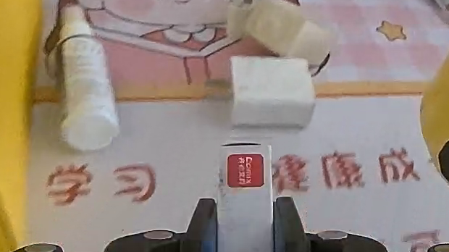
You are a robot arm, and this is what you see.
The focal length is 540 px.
State whether the white bottle at pixel (90, 124) lies to the right or left of the white charger block at pixel (271, 88) as seen in the image. Answer: left
Is the white charger block at pixel (271, 88) under 40 mm across? Answer: Nope
is the white bottle at pixel (90, 124) more than 10 mm across Answer: Yep
